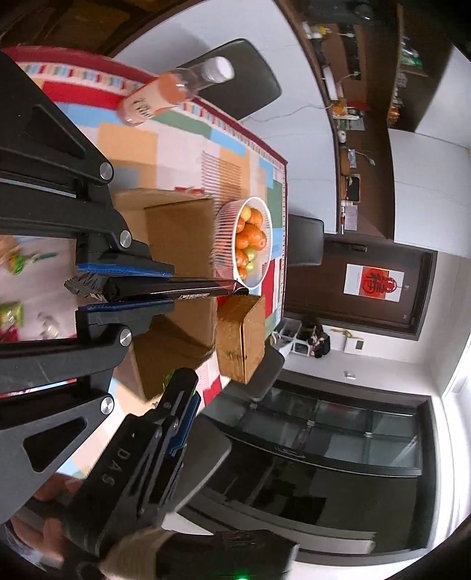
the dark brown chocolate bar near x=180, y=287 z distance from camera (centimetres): 13.1
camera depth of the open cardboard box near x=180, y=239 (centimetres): 32.1
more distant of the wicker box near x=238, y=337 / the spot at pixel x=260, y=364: spot at pixel x=260, y=364
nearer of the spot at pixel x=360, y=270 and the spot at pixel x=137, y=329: spot at pixel x=137, y=329
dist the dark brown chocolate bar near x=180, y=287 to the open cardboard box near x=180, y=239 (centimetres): 20.6
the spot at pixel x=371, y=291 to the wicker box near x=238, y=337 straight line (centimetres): 212.7
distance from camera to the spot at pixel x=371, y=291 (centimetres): 202.8
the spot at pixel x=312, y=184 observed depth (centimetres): 166.1
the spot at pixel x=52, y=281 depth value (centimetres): 23.9
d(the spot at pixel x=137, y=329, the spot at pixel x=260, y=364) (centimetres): 93.8
